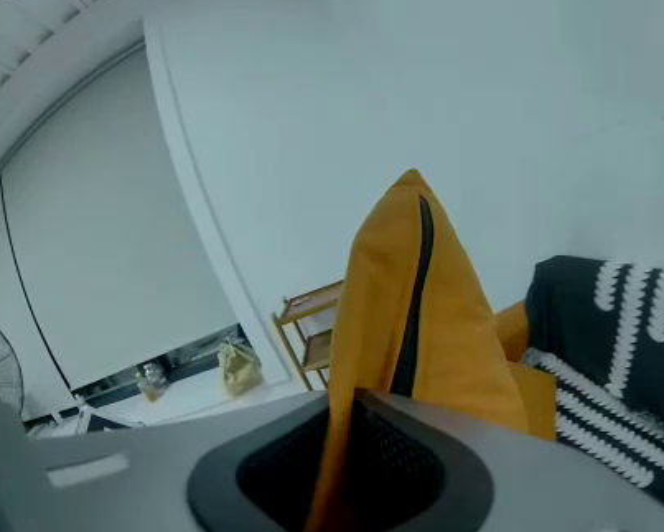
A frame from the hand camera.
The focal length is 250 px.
Measured from the camera, the point at (509,218) is 646 mm away.
From where the picture was taken, the point at (135,402) is about 1382 mm away.
The image puts the point at (320,158) at a depth of 1117 mm.
The point at (523,78) appears at a camera distance of 407 mm.
Seen from the camera, the point at (238,376) lies at a depth of 1116 mm.
The camera sees the point at (351,216) at a depth of 1158 mm.
Seen from the camera, the point at (247,191) lies at a depth of 1116 mm.
